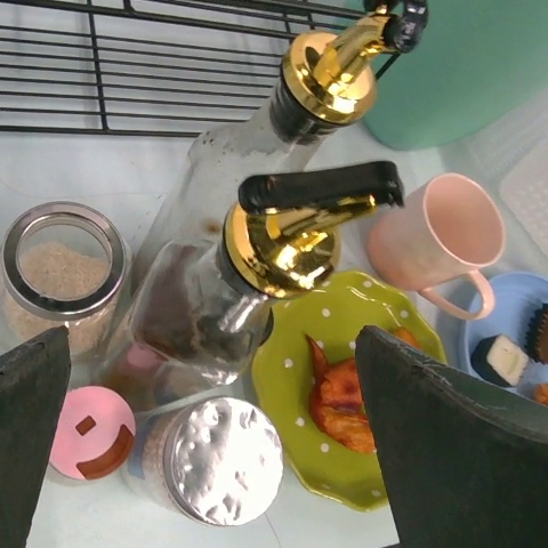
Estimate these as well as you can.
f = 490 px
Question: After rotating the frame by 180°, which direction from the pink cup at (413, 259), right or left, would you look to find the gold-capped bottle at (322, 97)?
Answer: Right.

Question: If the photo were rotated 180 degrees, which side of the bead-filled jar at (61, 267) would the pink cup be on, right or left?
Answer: Left.

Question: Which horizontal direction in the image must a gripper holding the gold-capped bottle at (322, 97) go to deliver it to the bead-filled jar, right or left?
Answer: Left.

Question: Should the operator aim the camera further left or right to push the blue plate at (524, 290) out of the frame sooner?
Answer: Left.

